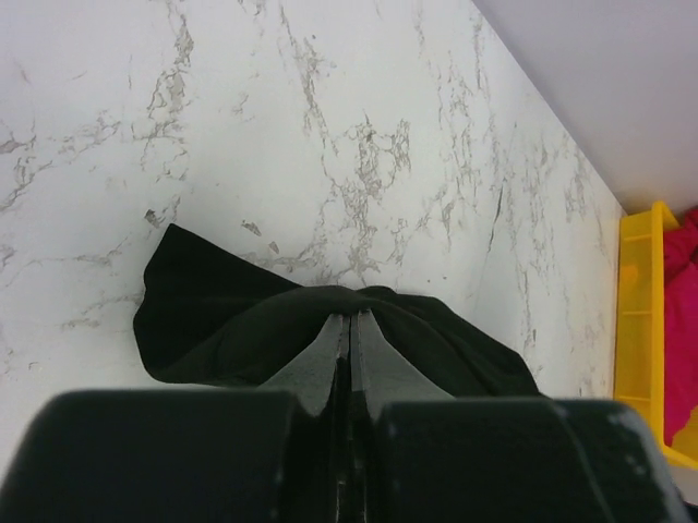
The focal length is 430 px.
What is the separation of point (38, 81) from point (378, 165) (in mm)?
236

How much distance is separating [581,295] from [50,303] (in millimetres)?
590

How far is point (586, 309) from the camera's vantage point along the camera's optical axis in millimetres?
580

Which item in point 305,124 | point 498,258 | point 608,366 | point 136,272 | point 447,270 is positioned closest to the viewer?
point 136,272

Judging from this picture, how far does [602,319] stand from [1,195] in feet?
2.211

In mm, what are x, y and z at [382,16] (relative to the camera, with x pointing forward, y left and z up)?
(393, -25, 229)

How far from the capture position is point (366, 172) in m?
0.357

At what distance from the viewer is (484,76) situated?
49.1 centimetres

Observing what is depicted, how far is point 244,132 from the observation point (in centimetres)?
29.0

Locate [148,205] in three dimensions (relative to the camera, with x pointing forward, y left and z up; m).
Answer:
(0.246, 0.119, 0.034)

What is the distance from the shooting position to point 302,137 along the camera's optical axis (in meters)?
0.319

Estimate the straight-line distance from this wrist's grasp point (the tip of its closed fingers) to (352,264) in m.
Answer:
0.187

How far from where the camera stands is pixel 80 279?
220mm

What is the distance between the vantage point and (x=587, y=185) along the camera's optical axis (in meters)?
0.635

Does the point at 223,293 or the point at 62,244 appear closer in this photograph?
the point at 62,244

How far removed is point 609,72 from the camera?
1.732 ft

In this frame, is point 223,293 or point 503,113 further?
point 503,113

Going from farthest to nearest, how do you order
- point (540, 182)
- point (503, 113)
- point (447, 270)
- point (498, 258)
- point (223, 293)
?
1. point (540, 182)
2. point (503, 113)
3. point (498, 258)
4. point (447, 270)
5. point (223, 293)

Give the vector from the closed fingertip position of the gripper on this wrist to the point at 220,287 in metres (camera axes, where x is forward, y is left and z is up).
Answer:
(0.110, 0.080, 0.004)

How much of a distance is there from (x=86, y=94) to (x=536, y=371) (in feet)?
1.578

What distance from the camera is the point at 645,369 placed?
0.577m

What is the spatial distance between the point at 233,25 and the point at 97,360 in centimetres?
23.4

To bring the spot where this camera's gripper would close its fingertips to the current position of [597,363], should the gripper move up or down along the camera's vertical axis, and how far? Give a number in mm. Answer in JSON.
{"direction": "down", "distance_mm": 119}

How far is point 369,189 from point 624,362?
493 mm

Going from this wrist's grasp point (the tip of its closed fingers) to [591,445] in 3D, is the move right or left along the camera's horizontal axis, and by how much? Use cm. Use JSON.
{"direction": "right", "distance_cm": 1.9}

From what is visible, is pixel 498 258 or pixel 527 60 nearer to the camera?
pixel 498 258

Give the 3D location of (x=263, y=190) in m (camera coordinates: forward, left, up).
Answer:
(0.294, 0.063, 0.050)
